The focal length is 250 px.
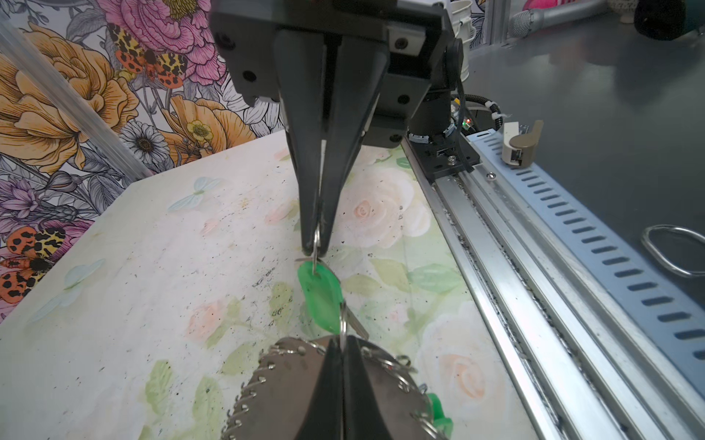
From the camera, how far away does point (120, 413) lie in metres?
0.237

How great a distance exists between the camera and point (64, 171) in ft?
1.916

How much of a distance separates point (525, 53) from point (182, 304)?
724mm

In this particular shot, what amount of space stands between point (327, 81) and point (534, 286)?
0.228 meters

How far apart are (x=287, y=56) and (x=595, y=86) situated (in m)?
0.480

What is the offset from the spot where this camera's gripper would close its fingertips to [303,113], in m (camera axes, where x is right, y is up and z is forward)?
(-0.014, 0.086, 0.000)

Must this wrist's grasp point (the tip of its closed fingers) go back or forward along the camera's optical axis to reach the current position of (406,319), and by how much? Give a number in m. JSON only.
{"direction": "forward", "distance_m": 0.123}

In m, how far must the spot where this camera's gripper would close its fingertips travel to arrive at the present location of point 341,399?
0.028

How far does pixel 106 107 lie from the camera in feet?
2.101

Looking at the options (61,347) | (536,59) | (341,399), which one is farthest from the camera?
(536,59)

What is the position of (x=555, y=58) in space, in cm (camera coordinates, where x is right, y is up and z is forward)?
(38.3, 25.9, 44.6)

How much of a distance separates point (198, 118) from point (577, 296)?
0.804 meters

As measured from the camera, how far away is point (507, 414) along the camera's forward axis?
0.159 m

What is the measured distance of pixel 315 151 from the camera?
0.310ft

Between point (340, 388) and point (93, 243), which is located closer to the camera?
point (340, 388)

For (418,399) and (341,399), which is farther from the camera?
(418,399)

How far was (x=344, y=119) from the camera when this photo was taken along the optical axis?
95mm

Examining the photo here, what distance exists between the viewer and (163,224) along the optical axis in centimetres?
47.1

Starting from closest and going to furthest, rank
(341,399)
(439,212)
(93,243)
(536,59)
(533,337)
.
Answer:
(341,399) → (533,337) → (439,212) → (536,59) → (93,243)

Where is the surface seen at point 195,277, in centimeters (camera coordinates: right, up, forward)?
(-20.3, -8.4, 33.9)

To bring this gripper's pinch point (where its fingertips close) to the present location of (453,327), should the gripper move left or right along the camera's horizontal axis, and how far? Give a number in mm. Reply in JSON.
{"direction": "right", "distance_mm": 91}

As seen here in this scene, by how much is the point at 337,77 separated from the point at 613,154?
345mm

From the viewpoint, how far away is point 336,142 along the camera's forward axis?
0.095 m

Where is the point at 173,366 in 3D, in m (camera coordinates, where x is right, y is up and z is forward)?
(-0.176, -0.150, 0.256)

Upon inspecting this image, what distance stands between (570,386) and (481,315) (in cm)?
6.1

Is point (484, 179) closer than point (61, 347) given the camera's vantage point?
Yes

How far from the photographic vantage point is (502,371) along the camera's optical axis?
0.572 ft
